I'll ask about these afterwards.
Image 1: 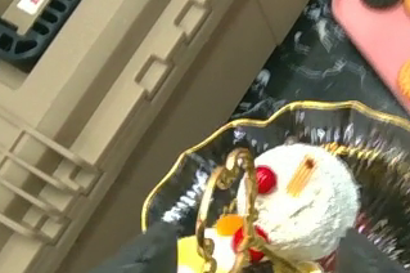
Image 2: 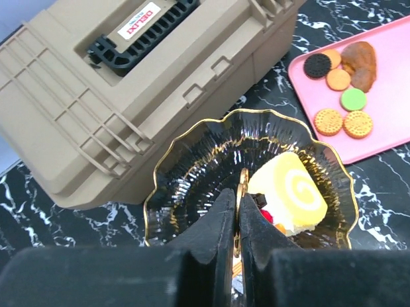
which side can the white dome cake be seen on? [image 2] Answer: right
